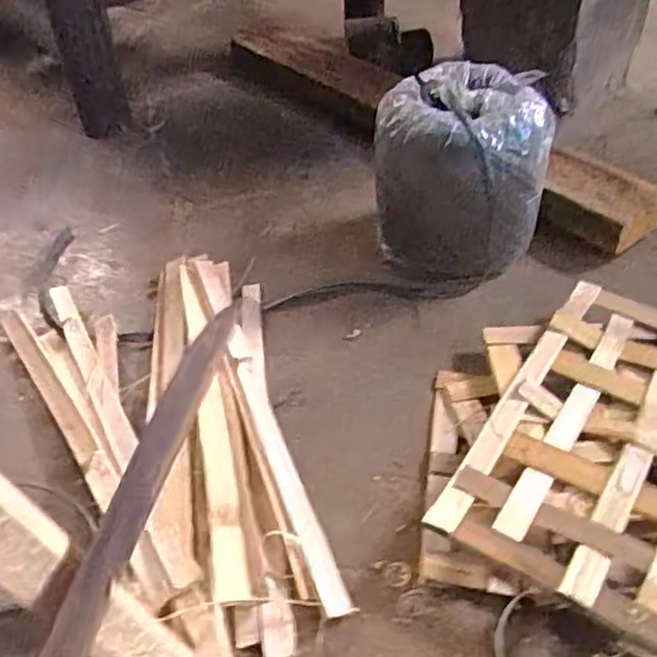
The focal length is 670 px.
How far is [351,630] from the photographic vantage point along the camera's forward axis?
1.578 ft

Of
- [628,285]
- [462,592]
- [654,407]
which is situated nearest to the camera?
[462,592]

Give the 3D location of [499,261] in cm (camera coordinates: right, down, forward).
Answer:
(19.1, -7.5, 74.6)

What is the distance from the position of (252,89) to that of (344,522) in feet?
2.905

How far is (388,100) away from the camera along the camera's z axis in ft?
2.315

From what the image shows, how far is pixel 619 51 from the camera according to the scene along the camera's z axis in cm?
102.8

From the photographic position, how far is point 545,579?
1.495 ft

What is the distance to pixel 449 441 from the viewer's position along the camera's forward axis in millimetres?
596

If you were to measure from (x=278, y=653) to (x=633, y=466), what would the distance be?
1.001 feet

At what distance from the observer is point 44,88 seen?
4.059 feet

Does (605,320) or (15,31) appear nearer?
(605,320)

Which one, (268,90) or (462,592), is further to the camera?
(268,90)

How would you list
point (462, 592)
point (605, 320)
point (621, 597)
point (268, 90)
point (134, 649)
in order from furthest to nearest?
point (268, 90), point (605, 320), point (462, 592), point (621, 597), point (134, 649)

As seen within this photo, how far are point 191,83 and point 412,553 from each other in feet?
3.289

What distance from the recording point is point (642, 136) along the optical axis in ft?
3.329

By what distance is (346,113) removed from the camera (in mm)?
1065

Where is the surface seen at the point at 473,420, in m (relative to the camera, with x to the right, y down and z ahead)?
(0.131, 0.083, 0.605)

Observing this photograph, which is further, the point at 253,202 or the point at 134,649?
the point at 253,202

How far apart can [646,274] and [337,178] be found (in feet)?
1.361

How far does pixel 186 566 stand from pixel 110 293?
1.322ft

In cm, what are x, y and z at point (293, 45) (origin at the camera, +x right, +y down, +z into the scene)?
(-6.3, -50.5, 119.0)

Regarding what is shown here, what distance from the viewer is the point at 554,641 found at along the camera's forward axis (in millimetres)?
468

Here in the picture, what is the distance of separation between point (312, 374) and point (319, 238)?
0.743 ft
